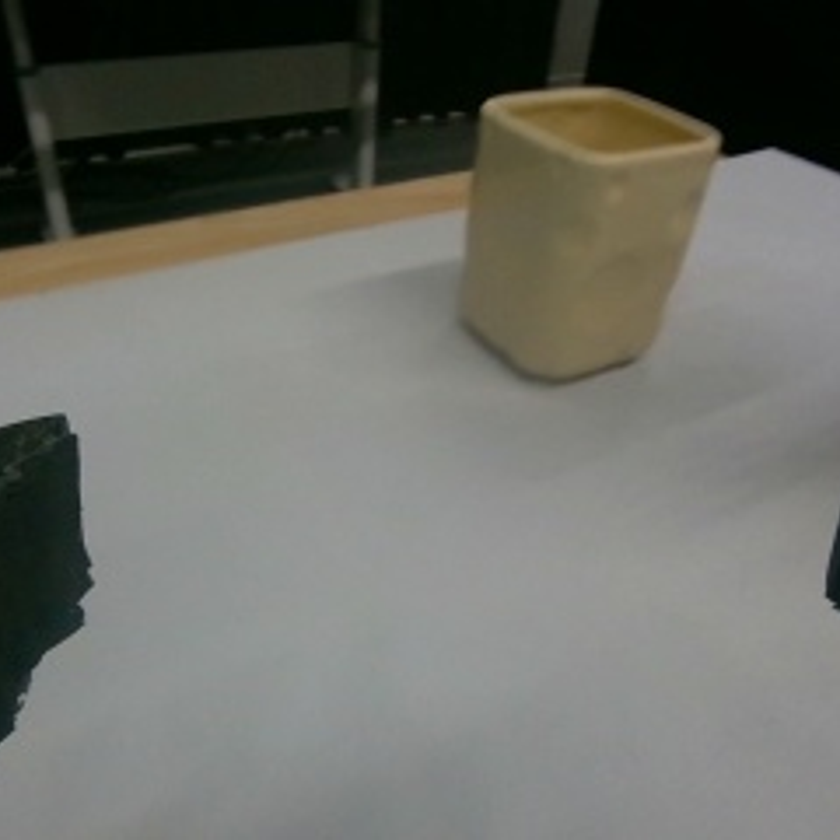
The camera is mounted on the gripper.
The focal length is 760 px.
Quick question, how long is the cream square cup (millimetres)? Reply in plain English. That's around 142 mm.
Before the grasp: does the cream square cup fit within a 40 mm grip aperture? Nope.
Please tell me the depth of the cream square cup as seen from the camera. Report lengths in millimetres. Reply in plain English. About 291 mm.
